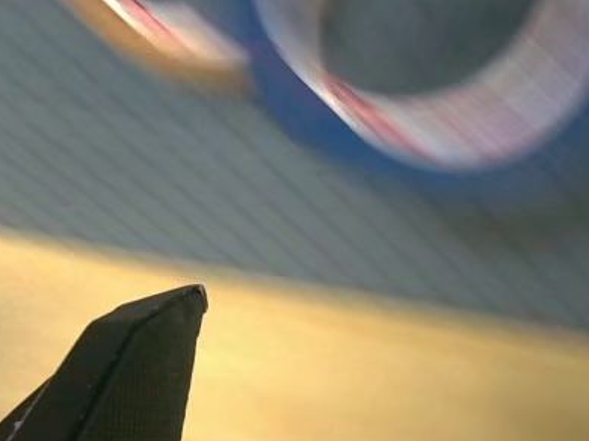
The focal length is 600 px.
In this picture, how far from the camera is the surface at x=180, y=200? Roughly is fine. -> ~14 inches.
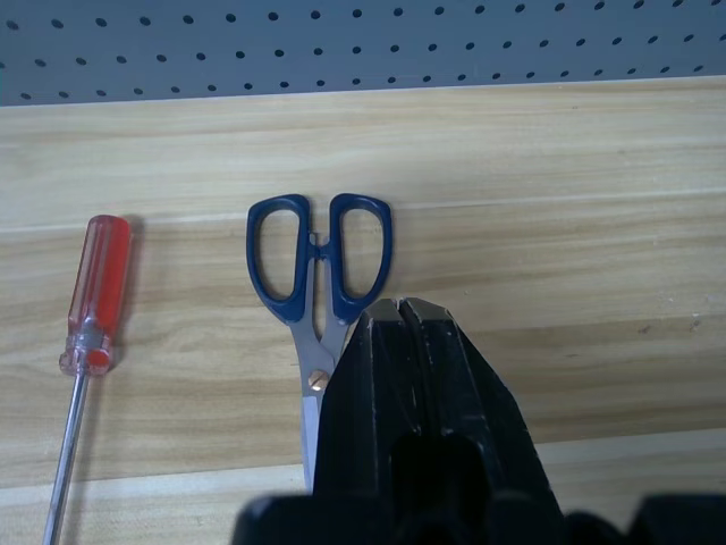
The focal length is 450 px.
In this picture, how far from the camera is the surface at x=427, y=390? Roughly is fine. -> ~3 inches.
